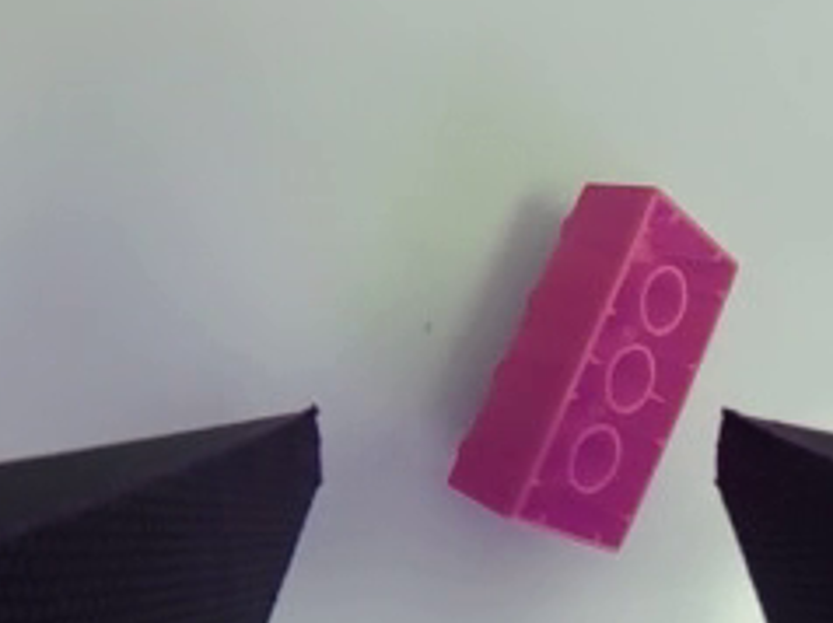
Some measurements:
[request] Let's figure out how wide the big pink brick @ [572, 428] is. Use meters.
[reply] 0.034
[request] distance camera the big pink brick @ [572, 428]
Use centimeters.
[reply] 14.1
